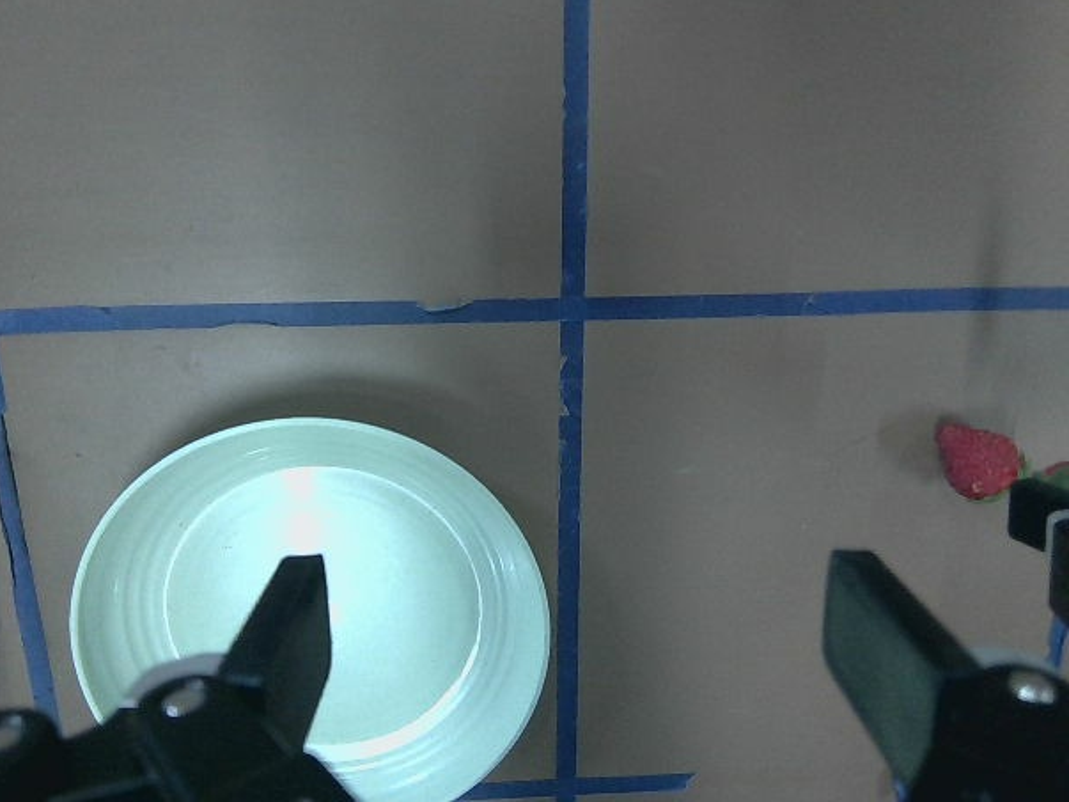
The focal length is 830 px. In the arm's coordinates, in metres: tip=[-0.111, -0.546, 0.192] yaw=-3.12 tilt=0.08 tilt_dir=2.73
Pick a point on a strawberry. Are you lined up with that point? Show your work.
Strawberry: pixel (984, 463)
Going straight down, the gripper lands at: (517, 357)
Error right in the picture ≈ 0.193 m
Error up in the picture ≈ -0.046 m
Picture right, in the arm's axes = (cos(yaw), sin(yaw)) = (cos(-3.12), sin(-3.12)) = (-1.000, -0.022)
Picture up, in the arm's axes = (-sin(yaw), cos(yaw)) = (0.022, -1.000)
Move = error right * picture right + error up * picture up = 0.193 * (-1.000, -0.022) + (-0.046) * (0.022, -1.000) = (-0.194, 0.042) m
Target = tip + move = (-0.111, -0.546) + (-0.194, 0.042) = (-0.305, -0.504) m
Length of the move = sqrt((-0.194)^2 + 0.042^2) = 0.198 m
Lined up (within 0.02 m)? 0.198 >= 0.02, so no
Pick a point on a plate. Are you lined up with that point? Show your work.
Plate: pixel (436, 589)
Going straight down, the gripper lands at: (517, 357)
Error right in the picture ≈ -0.037 m
Error up in the picture ≈ -0.102 m
Picture right, in the arm's axes = (cos(yaw), sin(yaw)) = (cos(-3.12), sin(-3.12)) = (-1.000, -0.022)
Picture up, in the arm's axes = (-sin(yaw), cos(yaw)) = (0.022, -1.000)
Move = error right * picture right + error up * picture up = -0.037 * (-1.000, -0.022) + (-0.102) * (0.022, -1.000) = (0.035, 0.103) m
Target = tip + move = (-0.111, -0.546) + (0.035, 0.103) = (-0.076, -0.443) m
Length of the move = sqrt(0.035^2 + 0.103^2) = 0.109 m
Lined up (within 0.02 m)? 0.109 >= 0.02, so no
